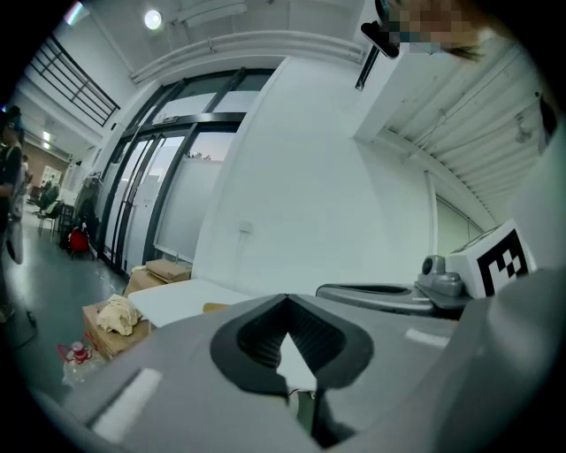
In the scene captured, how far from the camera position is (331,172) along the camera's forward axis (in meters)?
1.055

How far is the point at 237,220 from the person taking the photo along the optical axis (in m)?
0.996

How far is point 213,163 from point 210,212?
33.80 inches

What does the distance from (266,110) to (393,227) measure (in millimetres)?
1732

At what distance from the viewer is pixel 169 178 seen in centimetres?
131.2

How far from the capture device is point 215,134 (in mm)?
1504

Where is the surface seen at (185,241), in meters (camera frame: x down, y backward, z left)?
(0.140, -1.311, 1.136)

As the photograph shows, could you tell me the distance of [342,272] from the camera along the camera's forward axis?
95.4 cm

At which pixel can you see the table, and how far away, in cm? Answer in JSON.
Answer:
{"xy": [177, 297], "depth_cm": 54.9}

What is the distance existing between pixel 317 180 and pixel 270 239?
0.603 metres

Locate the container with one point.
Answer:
(215,308)

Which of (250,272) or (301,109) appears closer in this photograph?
(250,272)

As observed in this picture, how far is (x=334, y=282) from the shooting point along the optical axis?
94.1 cm

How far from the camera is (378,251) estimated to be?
984mm

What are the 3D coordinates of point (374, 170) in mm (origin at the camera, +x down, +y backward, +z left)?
(-561, -1080, -856)

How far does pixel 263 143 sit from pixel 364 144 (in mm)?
1008

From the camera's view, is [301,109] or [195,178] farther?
[195,178]

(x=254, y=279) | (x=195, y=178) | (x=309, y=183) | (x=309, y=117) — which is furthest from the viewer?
(x=195, y=178)

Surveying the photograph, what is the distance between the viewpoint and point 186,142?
4.504ft
